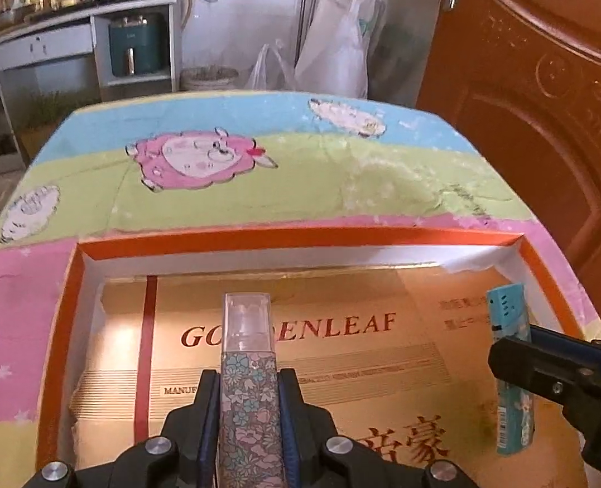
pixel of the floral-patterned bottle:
column 250, row 420
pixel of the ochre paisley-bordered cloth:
ochre paisley-bordered cloth not visible
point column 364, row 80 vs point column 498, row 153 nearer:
point column 498, row 153
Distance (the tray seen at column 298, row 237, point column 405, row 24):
1.444m
